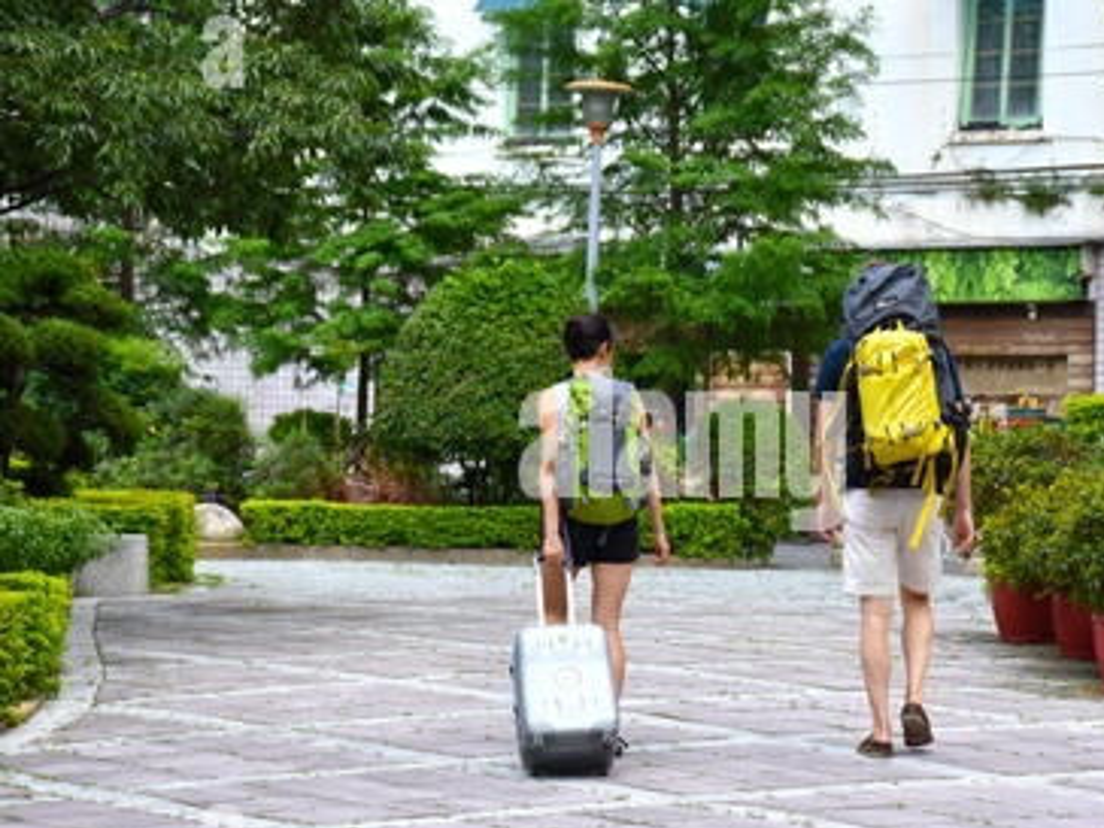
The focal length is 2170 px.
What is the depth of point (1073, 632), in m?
12.523
